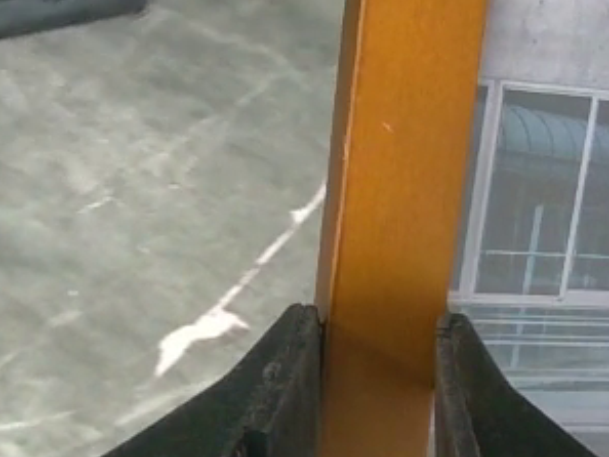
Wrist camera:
Point to a rail.
Answer:
419,33
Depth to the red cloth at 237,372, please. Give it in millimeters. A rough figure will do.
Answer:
no red cloth visible
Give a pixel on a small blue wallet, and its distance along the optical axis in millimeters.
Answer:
not in this picture
Which one's further back, the spot at 525,330 or the spot at 372,35?
Answer:
the spot at 525,330
